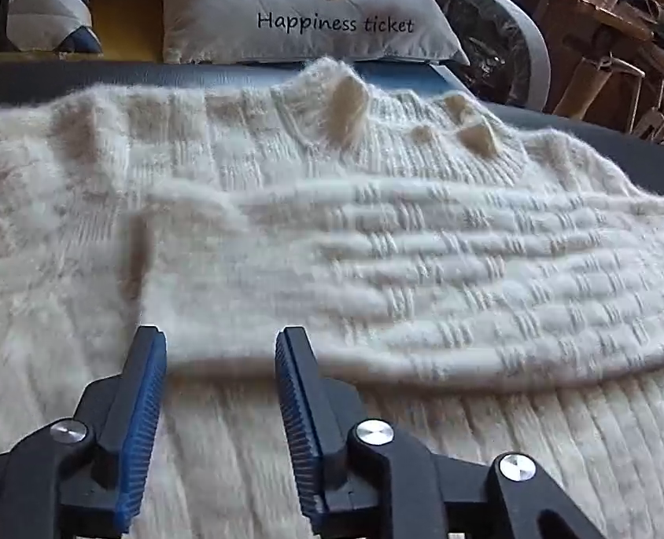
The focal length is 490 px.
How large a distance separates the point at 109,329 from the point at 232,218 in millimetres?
62

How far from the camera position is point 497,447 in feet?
0.555

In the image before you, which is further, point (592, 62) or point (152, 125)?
point (592, 62)

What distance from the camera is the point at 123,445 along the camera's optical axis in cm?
7.3

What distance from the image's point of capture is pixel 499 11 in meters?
0.666

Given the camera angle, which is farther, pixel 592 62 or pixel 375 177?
pixel 592 62

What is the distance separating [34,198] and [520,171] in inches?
10.83

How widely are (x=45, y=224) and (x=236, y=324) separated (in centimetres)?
8.3

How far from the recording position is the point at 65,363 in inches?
5.19

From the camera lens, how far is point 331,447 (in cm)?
8.1

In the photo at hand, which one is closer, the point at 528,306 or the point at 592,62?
the point at 528,306

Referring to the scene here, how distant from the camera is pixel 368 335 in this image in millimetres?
167

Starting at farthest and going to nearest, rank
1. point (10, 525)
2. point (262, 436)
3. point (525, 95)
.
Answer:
point (525, 95) → point (262, 436) → point (10, 525)

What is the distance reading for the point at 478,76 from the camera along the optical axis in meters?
1.212

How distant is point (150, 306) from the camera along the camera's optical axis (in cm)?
15.0

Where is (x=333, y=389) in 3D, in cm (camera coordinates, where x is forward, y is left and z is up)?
(10.1, -0.1, -2.5)

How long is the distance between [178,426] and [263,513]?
1.45 inches

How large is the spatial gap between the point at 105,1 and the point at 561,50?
1.105 m

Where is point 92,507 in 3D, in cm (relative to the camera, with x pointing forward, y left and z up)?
(6.3, 3.5, -3.9)

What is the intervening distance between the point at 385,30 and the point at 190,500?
756mm

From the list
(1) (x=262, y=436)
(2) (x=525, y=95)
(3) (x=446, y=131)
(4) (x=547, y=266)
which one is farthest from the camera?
(2) (x=525, y=95)

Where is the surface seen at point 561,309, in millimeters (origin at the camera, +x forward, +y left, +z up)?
(210, -109, -21)

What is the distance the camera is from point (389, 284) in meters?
0.186
